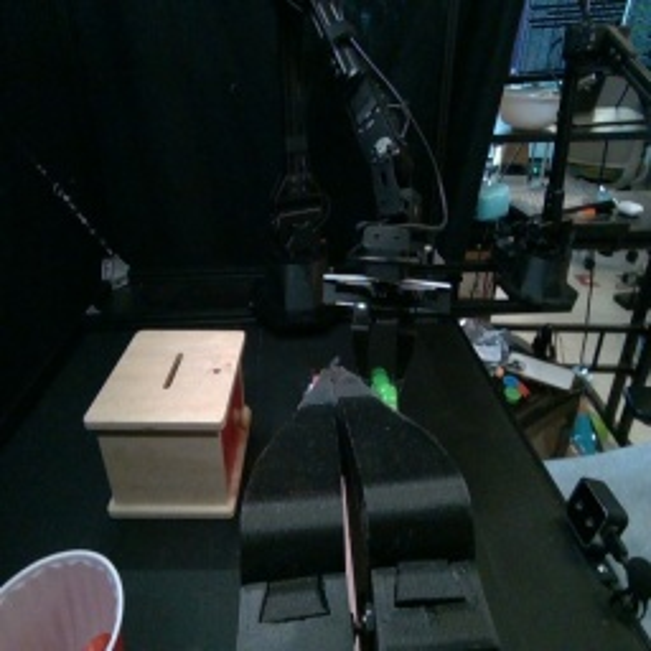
The range from the camera to the point at (247, 136) is 990 millimetres.
From the viewpoint of this photo, the point at (326, 123) is 999 millimetres away.
From where the picture was taken, the point at (339, 186) is about 1054 millimetres away.
The estimated depth of the point at (298, 293) from the camera is 803 millimetres.
